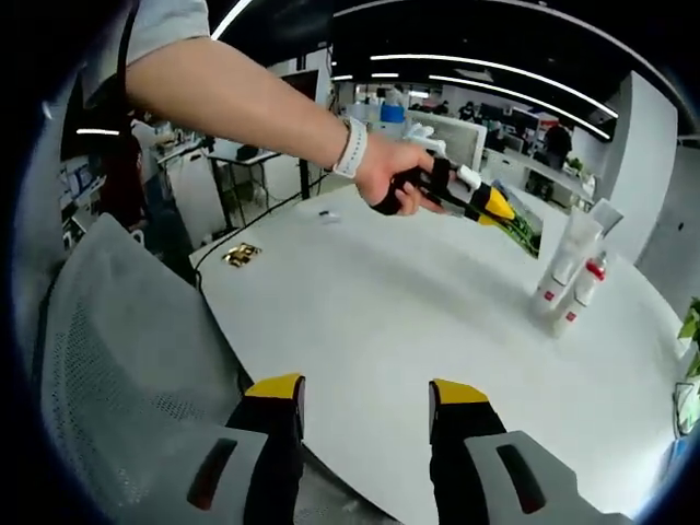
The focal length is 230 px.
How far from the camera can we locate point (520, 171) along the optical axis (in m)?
1.73

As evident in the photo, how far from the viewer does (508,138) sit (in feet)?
9.36

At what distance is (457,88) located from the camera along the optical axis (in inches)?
161.09

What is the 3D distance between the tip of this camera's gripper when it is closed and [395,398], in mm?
122

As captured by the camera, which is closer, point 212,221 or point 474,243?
point 474,243

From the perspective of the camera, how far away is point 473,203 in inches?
9.74

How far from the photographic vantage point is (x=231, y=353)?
266mm

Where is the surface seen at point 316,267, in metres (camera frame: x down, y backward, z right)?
(-0.011, -0.370, -0.078)

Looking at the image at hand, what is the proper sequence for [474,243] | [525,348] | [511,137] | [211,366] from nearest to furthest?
[211,366] < [525,348] < [474,243] < [511,137]

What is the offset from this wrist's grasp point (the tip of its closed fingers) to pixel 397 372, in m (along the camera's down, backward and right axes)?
(0.055, -0.115, 0.026)

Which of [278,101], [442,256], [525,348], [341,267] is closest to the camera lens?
[278,101]

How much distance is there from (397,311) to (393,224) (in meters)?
0.23

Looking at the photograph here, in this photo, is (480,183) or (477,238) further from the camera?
(477,238)

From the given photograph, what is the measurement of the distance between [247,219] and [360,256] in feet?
5.83

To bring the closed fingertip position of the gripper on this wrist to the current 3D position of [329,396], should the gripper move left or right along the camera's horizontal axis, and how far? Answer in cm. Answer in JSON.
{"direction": "left", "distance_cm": 4.8}

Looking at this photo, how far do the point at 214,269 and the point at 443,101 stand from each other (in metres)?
6.39

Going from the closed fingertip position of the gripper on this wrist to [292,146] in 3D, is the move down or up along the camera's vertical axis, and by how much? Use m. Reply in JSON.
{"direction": "up", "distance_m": 0.180}

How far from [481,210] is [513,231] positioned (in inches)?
2.15

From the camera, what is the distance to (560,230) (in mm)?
580

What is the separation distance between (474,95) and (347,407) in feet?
20.90

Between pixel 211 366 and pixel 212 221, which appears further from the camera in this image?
pixel 212 221

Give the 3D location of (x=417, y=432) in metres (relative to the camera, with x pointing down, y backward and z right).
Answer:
(0.160, -0.190, 0.053)

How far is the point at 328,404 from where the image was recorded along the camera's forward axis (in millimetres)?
212

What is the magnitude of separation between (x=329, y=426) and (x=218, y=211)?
70.95 inches

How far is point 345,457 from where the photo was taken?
6.64 inches

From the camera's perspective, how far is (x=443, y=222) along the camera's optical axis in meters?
0.51

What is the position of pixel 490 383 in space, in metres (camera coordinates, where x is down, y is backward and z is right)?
(0.132, -0.227, 0.152)
